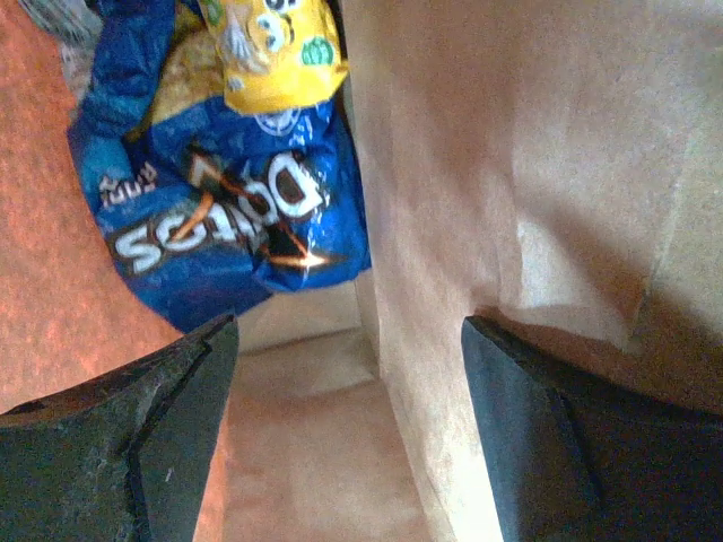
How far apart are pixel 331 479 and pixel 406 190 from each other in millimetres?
209

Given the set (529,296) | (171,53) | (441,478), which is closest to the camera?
(529,296)

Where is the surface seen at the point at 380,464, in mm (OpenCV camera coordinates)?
(13, 128, 296)

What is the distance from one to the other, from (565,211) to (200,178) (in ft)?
0.69

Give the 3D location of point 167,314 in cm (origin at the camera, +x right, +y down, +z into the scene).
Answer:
(-11.8, 2.4, 26.9)

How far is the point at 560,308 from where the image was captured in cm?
9.9

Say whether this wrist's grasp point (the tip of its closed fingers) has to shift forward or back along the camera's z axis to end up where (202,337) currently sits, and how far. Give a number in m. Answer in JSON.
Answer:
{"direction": "back", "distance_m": 0.021}

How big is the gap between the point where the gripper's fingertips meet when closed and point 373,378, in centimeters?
19.0

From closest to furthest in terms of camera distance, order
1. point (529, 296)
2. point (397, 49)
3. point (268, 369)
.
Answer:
1. point (529, 296)
2. point (397, 49)
3. point (268, 369)

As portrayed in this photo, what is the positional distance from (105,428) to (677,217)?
0.10m

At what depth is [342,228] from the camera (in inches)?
10.06

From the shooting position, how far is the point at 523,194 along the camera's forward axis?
102 millimetres

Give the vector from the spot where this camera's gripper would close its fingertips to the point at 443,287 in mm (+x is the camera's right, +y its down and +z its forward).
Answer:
(34, -15, 18)

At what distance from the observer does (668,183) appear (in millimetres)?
66

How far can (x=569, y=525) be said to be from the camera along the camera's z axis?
79 mm

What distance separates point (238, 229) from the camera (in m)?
0.25

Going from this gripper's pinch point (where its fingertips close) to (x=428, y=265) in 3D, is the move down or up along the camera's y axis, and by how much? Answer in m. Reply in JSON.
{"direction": "up", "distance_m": 0.024}

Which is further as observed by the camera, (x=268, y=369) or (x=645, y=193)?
(x=268, y=369)

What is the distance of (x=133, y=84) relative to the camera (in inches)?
8.05

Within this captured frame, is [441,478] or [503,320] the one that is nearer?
[503,320]

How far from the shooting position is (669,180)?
65 millimetres

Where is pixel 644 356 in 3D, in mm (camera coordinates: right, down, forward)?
(51, 15, 79)

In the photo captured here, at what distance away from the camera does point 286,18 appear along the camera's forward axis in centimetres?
20.0

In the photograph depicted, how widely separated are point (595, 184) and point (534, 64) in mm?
27

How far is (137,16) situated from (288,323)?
0.710 feet

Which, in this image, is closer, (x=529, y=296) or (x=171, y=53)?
(x=529, y=296)

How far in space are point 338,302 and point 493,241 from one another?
229mm
